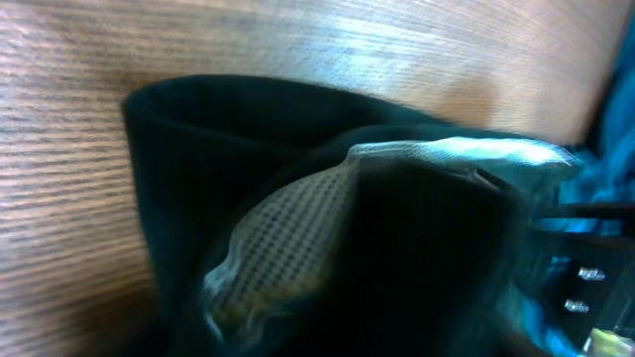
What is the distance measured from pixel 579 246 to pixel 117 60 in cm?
21.6

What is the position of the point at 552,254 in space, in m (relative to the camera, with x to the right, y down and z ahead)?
(0.133, 0.043, 0.181)

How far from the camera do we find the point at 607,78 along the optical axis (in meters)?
0.390

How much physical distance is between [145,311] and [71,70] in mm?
54

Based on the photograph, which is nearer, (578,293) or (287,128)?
(287,128)

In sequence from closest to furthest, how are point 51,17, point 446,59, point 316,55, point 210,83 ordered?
point 51,17 < point 210,83 < point 316,55 < point 446,59

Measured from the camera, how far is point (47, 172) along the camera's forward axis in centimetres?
6.9

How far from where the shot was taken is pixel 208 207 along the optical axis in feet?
0.293

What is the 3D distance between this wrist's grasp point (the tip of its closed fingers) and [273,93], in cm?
6.1

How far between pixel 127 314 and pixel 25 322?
0.82 inches

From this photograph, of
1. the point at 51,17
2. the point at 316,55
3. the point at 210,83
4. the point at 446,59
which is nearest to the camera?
the point at 51,17

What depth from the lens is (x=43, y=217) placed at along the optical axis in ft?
0.230

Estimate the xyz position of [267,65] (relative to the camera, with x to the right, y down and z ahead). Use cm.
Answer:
(-1.5, -3.4, 9.6)

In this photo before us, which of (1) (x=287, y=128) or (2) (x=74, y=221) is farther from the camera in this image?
(1) (x=287, y=128)

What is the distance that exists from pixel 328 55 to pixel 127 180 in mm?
73

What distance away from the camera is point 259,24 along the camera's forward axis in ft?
0.299

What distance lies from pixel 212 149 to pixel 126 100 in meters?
0.023

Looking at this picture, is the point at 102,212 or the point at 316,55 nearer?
the point at 102,212

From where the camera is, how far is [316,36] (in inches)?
4.11

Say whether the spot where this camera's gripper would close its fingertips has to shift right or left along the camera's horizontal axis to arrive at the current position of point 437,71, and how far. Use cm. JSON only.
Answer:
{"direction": "right", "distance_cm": 5.8}

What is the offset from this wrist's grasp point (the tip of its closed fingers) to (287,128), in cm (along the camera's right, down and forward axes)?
(-0.9, -5.0, 0.8)

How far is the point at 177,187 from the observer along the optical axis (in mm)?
85

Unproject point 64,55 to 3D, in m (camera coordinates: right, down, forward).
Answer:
(-0.052, -0.026, 0.066)

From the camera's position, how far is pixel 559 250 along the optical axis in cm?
17.8

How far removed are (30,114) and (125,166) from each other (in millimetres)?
20

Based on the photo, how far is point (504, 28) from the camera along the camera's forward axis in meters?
0.187

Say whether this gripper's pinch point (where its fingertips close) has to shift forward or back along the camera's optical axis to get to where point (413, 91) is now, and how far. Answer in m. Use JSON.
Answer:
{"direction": "forward", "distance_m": 0.050}
